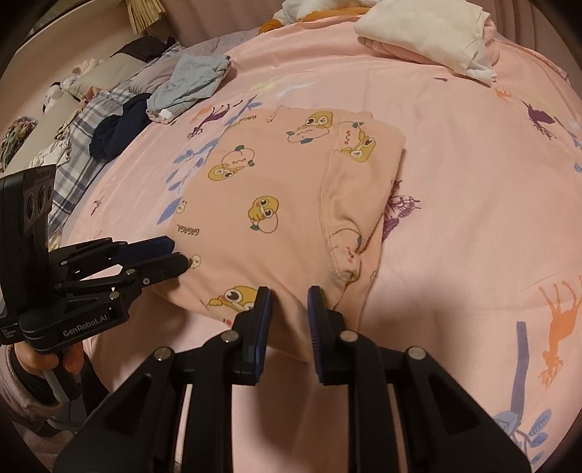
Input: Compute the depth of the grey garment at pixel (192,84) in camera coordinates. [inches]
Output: 16.8
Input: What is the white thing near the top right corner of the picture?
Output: It looks like a white pillow or cushion.
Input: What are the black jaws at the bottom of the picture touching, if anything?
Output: They appear to be touching a peach-coloured cloth with yellow cartoon prints.
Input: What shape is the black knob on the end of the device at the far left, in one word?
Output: Round
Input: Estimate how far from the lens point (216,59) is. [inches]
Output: 17.0
